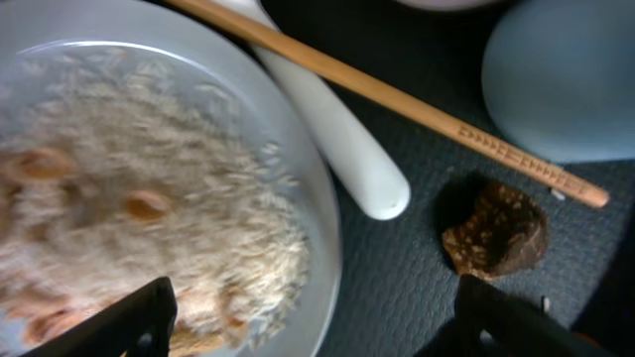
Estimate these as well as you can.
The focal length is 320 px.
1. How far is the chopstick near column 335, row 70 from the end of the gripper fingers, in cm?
The chopstick near column 335, row 70 lies roughly 8.0 centimeters from the fingertips.
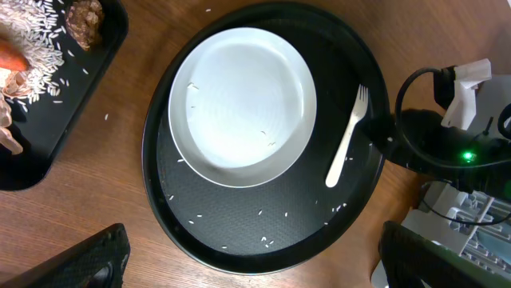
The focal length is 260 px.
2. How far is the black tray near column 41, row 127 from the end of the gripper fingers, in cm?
The black tray near column 41, row 127 lies roughly 25.8 centimeters from the fingertips.
